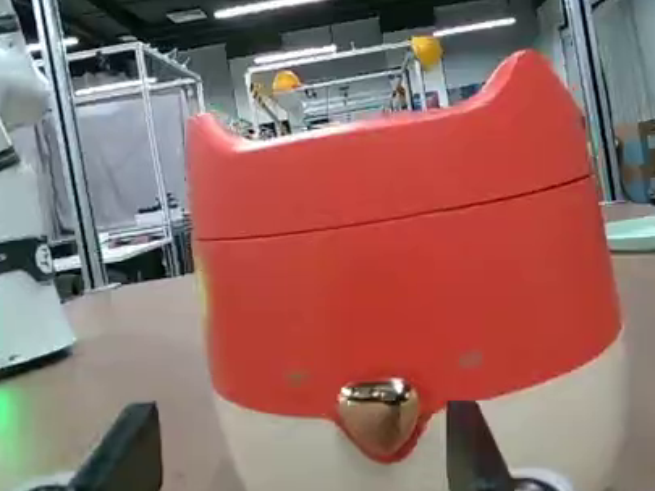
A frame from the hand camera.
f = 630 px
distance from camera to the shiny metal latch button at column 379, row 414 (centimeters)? 19.1 centimeters
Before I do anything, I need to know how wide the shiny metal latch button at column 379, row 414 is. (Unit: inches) 1.1 inches
